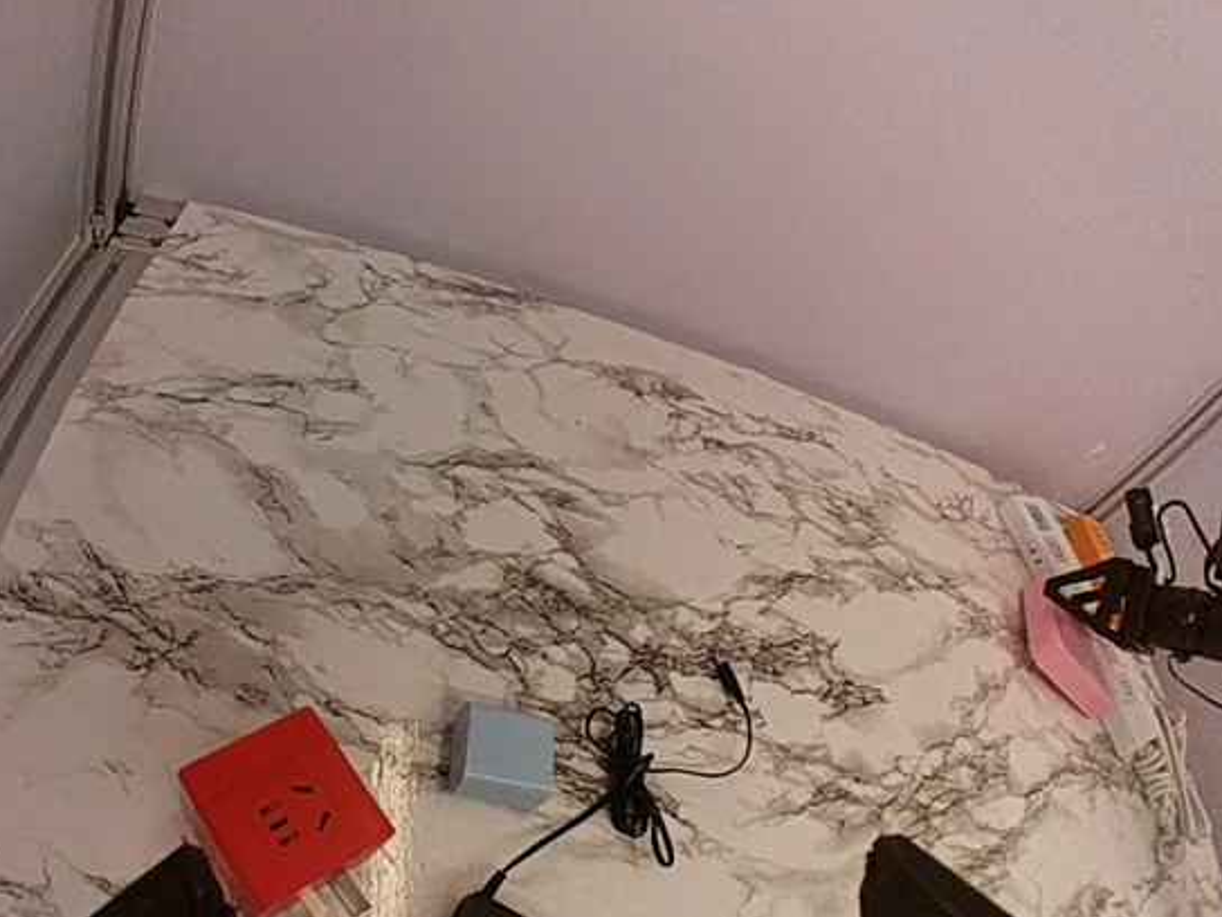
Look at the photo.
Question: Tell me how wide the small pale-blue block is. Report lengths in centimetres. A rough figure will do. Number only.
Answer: 5

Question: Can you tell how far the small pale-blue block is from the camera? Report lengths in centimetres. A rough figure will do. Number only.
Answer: 32

